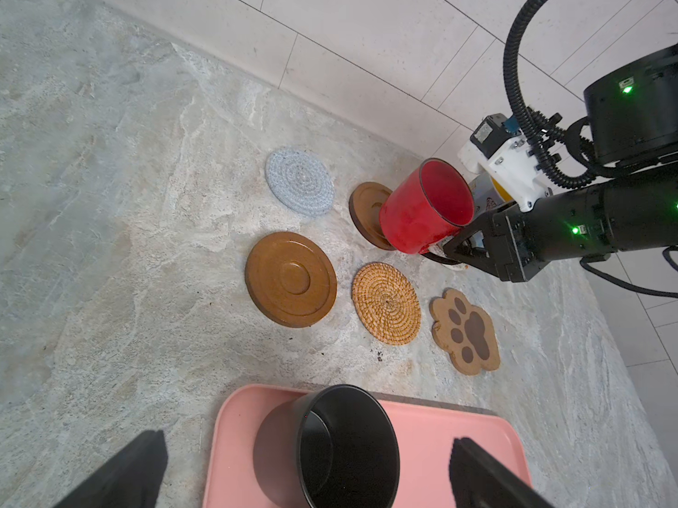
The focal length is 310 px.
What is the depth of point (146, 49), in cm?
42.4
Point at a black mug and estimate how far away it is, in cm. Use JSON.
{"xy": [325, 450], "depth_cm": 29.3}
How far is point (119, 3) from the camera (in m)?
0.451
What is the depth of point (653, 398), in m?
0.605
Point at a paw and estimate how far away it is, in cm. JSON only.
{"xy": [463, 330], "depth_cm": 44.4}
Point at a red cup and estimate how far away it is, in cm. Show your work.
Position in the image: (426, 210)
Edges: (401, 184), (451, 235)
Span in pixels = √((451 - 401)² + (235 - 184)²) = 71 px
Actual span ≈ 8.4 cm
Depth = focal length · actual span / span in pixels = 310 · 8.4 / 71 = 36.7 cm
